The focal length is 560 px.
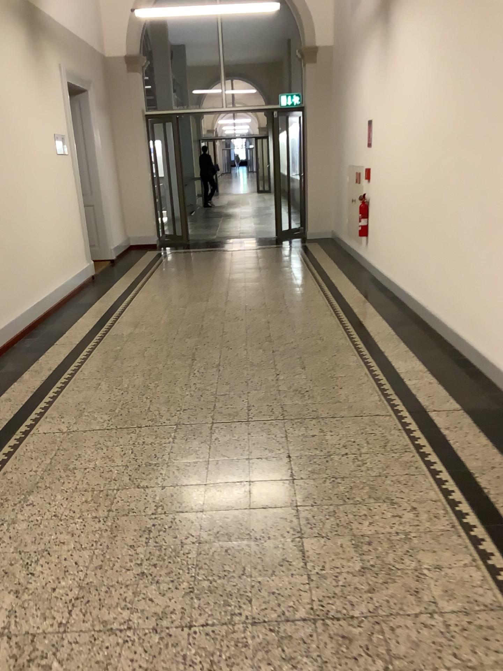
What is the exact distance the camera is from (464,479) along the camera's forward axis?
2.46m

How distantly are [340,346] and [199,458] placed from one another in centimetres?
185

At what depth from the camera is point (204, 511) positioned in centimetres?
235

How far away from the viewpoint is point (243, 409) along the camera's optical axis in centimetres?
329

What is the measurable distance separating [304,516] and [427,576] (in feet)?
1.77

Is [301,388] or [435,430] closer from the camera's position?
[435,430]

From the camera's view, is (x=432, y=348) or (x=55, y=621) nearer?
(x=55, y=621)

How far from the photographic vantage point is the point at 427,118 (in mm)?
4504

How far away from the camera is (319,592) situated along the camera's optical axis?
188cm

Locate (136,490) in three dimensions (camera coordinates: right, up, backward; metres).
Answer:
(-0.52, -0.71, -2.52)

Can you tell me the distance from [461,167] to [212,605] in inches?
128

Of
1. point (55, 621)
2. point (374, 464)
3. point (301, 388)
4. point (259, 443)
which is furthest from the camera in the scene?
point (301, 388)

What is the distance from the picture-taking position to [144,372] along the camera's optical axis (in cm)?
393

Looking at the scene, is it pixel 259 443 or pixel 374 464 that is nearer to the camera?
pixel 374 464

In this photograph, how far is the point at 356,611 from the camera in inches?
70.7

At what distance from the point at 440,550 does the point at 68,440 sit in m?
1.95

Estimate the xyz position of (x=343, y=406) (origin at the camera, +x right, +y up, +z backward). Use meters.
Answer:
(0.53, -0.43, -3.27)

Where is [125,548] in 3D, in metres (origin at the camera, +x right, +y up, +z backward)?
(-0.49, -0.82, -2.15)

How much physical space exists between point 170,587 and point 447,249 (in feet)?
10.6

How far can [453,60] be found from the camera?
3.92 metres

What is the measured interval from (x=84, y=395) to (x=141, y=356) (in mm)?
729

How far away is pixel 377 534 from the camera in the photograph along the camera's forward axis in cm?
215

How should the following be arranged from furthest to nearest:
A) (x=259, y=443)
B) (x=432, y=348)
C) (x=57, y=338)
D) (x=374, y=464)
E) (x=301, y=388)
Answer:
(x=57, y=338) > (x=432, y=348) > (x=301, y=388) > (x=259, y=443) > (x=374, y=464)
